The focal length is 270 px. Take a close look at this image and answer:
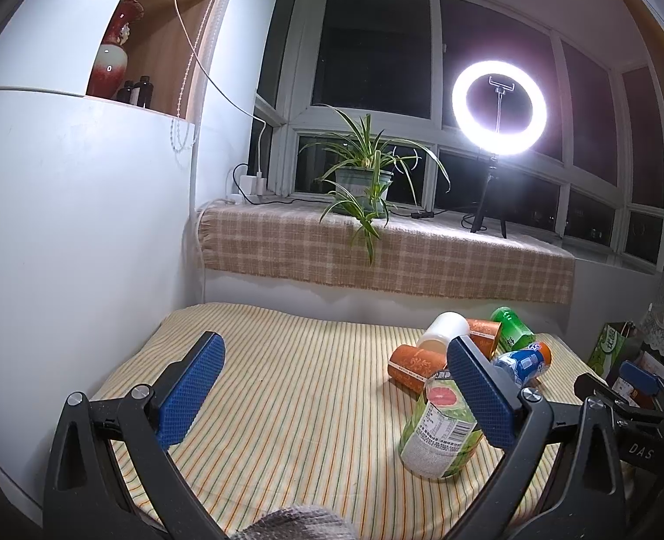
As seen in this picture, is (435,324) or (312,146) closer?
(435,324)

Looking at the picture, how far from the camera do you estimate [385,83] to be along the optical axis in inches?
42.25

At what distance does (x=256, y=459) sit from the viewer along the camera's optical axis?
8.49 inches

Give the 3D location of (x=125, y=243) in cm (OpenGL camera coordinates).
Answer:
(-34.6, 4.1, -35.2)

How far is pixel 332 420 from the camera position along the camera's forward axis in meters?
0.29

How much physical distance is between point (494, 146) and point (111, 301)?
2.858ft

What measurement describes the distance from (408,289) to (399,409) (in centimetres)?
28.2

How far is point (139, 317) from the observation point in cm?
40.2

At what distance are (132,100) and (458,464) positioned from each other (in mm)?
832

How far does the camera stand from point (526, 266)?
50.1cm

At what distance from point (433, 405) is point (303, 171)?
49.05 inches

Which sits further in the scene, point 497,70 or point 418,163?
point 418,163

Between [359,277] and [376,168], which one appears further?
[359,277]

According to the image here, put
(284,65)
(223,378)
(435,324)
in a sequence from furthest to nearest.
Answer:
(284,65)
(435,324)
(223,378)

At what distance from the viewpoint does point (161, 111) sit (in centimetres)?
45.1

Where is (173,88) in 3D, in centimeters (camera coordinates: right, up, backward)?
(-37.0, 41.4, -43.3)

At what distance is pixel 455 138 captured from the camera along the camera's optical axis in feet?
3.63

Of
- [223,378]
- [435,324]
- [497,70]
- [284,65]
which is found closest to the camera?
[223,378]

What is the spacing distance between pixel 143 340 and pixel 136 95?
53.2 cm

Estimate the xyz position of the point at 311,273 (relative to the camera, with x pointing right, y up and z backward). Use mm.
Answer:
(-43, -8, -552)

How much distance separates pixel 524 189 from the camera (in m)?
1.17

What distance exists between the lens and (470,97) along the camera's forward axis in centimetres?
52.5

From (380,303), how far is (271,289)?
0.23 metres
